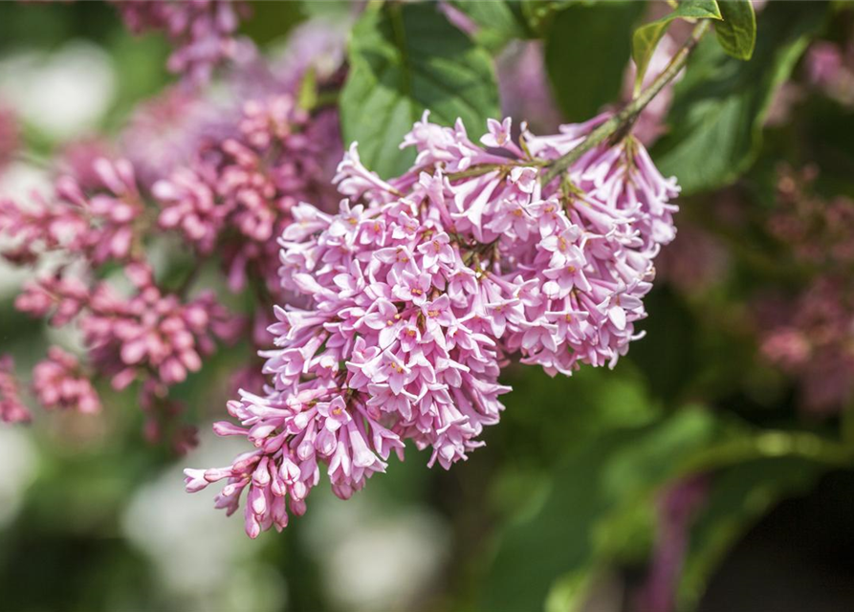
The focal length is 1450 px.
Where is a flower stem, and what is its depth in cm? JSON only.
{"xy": [628, 109], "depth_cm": 35.8}
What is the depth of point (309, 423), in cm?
32.7
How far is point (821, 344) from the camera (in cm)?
51.9
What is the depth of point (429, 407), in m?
0.327
